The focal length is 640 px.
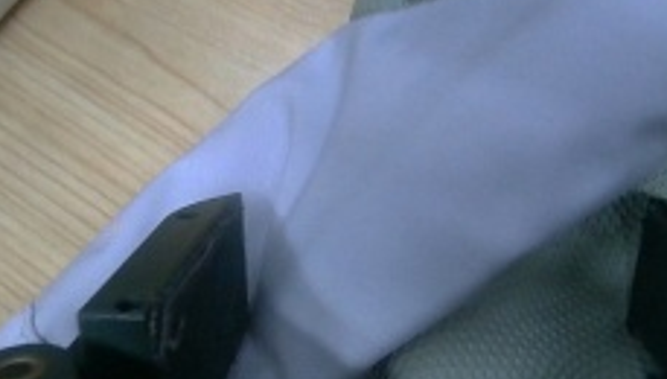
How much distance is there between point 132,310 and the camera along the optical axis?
0.067m

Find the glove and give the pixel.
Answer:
[519,129]

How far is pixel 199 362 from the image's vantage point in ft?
0.253

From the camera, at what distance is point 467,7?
90 millimetres

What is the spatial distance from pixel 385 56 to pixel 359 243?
2.9 centimetres

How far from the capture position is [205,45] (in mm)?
146

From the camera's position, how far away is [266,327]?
0.097 meters

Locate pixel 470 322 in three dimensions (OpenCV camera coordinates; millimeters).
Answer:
(20, 20, 92)

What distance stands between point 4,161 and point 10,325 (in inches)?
1.81

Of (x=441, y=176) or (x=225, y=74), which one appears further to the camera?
(x=225, y=74)

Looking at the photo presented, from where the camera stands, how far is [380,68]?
9.7cm

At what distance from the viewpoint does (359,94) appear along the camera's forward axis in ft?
0.321

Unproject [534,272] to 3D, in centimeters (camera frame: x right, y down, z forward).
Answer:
(3.1, 1.3, 9.6)

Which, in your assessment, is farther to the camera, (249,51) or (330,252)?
(249,51)

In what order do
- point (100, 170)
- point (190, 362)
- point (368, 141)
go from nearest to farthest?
point (190, 362) → point (368, 141) → point (100, 170)

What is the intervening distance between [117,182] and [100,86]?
2.4cm

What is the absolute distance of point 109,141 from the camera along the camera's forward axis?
13.9cm

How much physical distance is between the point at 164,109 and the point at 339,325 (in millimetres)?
72
